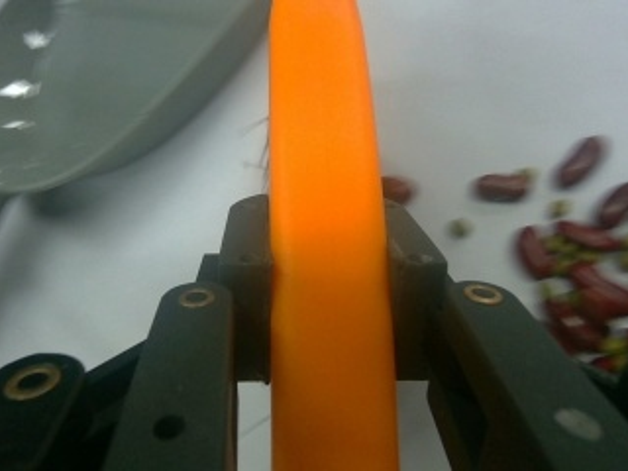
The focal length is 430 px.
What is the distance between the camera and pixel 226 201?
169 millimetres

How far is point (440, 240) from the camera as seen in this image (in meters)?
0.13

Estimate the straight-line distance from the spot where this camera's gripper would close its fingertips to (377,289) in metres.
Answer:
0.04

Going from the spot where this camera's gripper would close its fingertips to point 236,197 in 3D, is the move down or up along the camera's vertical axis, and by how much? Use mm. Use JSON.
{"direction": "up", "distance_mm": 22}

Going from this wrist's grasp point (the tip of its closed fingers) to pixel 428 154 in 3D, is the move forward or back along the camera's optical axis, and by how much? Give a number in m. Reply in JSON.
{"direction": "forward", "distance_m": 0.030}

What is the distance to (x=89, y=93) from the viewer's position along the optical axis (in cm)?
21.9

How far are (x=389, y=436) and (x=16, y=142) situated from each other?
235 mm

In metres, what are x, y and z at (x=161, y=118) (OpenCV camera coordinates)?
(-0.062, -0.047, 0.168)

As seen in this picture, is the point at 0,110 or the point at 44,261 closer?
the point at 44,261

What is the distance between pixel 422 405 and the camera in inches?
4.81

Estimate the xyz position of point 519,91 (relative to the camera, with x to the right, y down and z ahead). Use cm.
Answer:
(6.4, -4.5, 13.8)

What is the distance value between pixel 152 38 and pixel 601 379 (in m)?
0.23

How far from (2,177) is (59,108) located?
2.38 inches

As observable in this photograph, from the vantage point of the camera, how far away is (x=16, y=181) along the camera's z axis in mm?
176

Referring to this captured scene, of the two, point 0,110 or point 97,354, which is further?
point 0,110

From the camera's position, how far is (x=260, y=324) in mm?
75

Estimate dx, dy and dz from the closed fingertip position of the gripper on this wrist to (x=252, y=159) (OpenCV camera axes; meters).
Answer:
(-0.025, -0.037, 0.057)

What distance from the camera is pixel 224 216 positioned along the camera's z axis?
167 mm

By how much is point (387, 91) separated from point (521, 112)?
0.04m

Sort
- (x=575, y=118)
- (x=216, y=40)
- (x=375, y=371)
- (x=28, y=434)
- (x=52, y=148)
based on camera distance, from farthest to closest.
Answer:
1. (x=52, y=148)
2. (x=216, y=40)
3. (x=575, y=118)
4. (x=375, y=371)
5. (x=28, y=434)

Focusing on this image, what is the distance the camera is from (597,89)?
0.13 meters

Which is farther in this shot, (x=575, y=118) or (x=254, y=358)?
(x=575, y=118)

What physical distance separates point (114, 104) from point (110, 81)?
0.02m

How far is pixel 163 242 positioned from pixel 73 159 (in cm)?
7.8

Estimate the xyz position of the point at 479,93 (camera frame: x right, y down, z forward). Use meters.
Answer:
(0.053, -0.046, 0.142)

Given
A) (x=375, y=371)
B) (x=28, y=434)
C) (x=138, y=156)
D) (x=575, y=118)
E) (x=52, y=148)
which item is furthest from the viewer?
(x=52, y=148)

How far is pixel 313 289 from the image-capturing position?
0.07m
